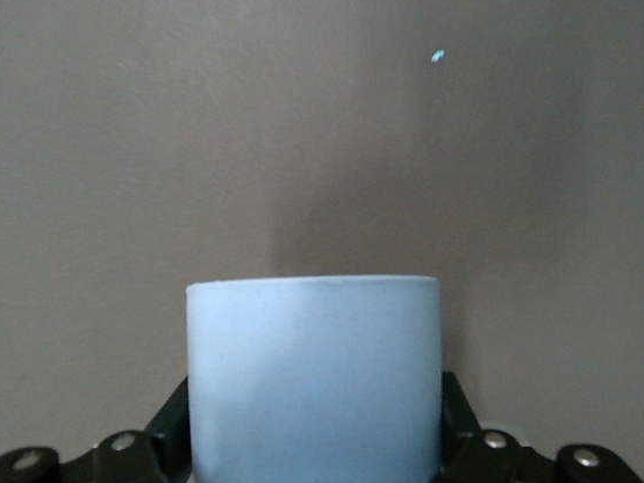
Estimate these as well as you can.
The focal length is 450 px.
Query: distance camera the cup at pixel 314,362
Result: 10.9 cm from the camera.
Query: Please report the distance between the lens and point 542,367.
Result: The camera is 22.5 cm from point 542,367.
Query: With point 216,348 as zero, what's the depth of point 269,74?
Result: I'd say 11.8 cm.
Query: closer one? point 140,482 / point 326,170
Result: Point 140,482, it seems.
